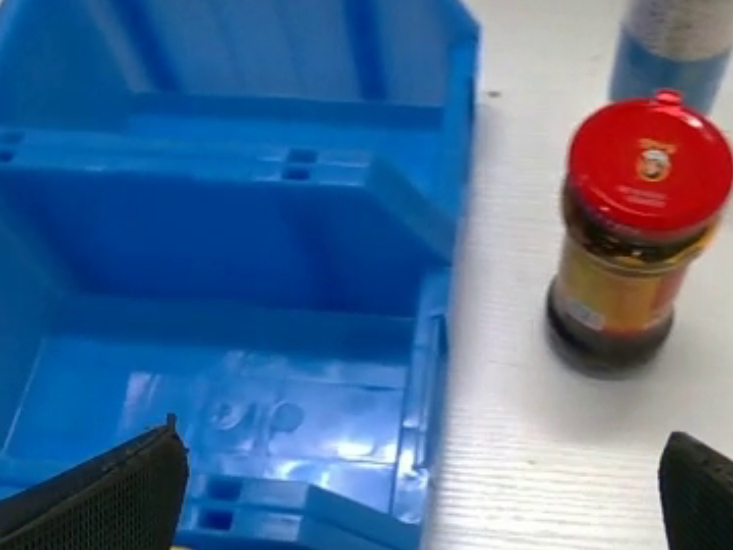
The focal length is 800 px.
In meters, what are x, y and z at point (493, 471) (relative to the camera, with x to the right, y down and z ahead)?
(0.063, 0.097, 0.385)

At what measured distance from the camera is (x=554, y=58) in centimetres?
52.9

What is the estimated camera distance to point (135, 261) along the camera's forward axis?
16.93 inches

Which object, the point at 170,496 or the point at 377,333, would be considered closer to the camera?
the point at 170,496

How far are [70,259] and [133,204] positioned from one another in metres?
0.07

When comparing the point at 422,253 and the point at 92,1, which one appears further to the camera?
the point at 92,1

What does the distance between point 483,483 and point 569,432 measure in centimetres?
5.1

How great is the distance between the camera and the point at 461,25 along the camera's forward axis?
45.8 cm

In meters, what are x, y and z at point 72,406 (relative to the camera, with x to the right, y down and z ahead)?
(-0.154, 0.070, 0.431)

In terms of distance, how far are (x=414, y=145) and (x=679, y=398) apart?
0.721ft

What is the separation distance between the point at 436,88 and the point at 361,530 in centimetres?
29.6

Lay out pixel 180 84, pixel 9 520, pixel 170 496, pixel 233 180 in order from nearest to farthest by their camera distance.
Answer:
1. pixel 9 520
2. pixel 170 496
3. pixel 233 180
4. pixel 180 84

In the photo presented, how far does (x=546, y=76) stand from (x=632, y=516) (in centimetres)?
29.0

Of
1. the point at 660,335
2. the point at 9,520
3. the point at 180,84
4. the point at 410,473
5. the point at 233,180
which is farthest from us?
the point at 180,84

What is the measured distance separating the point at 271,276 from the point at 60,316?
12.9cm

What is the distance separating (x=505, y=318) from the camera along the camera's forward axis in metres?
0.43

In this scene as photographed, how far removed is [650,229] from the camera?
29.5 centimetres

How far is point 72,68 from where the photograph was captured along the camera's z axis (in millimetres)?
477

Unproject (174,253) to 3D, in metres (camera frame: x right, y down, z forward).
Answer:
(-0.096, -0.010, 0.416)

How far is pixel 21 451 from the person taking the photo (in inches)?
16.54

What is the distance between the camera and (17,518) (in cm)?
10.3

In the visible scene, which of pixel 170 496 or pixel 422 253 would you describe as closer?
pixel 170 496

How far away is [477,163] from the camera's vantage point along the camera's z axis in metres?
0.49
